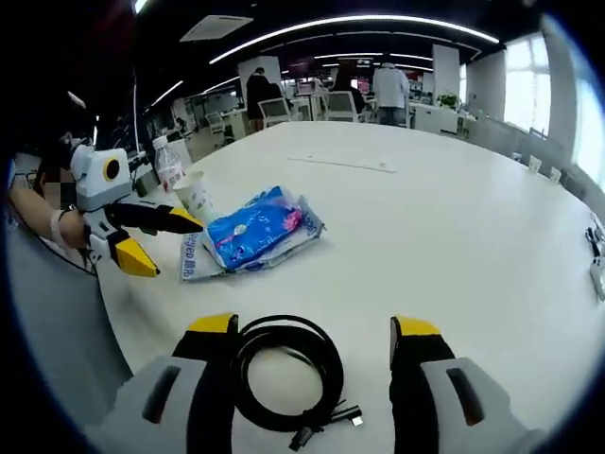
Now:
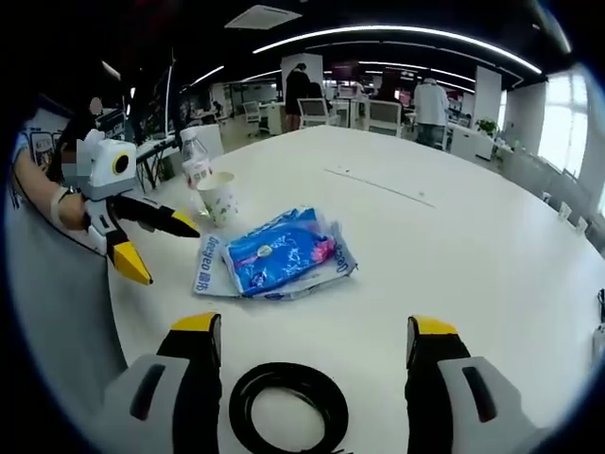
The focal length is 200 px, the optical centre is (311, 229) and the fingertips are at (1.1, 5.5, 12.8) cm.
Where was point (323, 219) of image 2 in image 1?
[289, 194]
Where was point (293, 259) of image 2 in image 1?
[267, 232]
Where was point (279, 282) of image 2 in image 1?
[256, 253]
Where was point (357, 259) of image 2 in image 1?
[324, 221]
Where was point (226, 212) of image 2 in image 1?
[202, 207]
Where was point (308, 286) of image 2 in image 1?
[283, 251]
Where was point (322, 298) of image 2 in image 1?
[298, 261]
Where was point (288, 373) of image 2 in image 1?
[277, 330]
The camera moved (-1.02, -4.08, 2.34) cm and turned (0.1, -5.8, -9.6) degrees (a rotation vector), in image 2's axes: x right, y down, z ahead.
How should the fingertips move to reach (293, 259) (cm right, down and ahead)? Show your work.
In image 1: (267, 232)
Lens distortion: small
Corrected for the turn = (267, 232) rotated by (-0.1, 5.8, 9.6) degrees = (288, 227)
Disparity in y = 227 - 259 = -32 px
Pixels from centre = 227 - 229 = -2 px
Depth = (focal length * move down - pixels from centre * move ahead) / disparity = (200 * (-4.08) - (-2) * 2.34) / (-32) = (-816 - (-4.68)) / (-32) = -811.32 / (-32) = 25.4 cm
Right of the camera = (x - centre x) * depth / focal length = (293 - 311) * 25.4 / 200 = -2.3 cm
Down from the camera = (y - centre y) * depth / focal length = (259 - 229) * 25.4 / 200 = 3.8 cm
From the fingertips = (right, down, depth) - fingertips = (-2.3, 3.8, 25.4) - (1.1, 5.5, 12.8) = (-3.4, -1.7, 12.6) cm
Would closing now pinch that exact spot? no
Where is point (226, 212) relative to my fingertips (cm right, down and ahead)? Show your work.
In image 1: (202, 207)
Lens distortion: too large to triangulate
Depth ≈ 31.7 cm
Right of the camera ≈ -14.4 cm
Down from the camera ≈ -2.9 cm
From the fingertips = (right, down, depth) - fingertips = (-14.4, -2.9, 31.7) - (1.1, 5.5, 12.8) = (-15.5, -8.4, 18.9) cm
Would closing now pinch that exact spot? no
